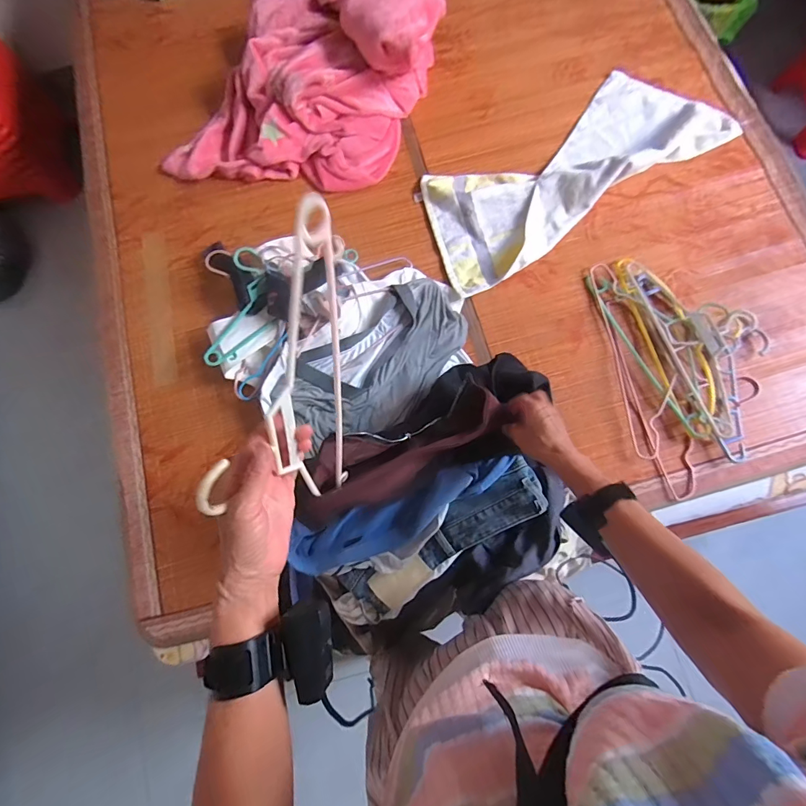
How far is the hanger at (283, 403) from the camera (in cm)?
34.4
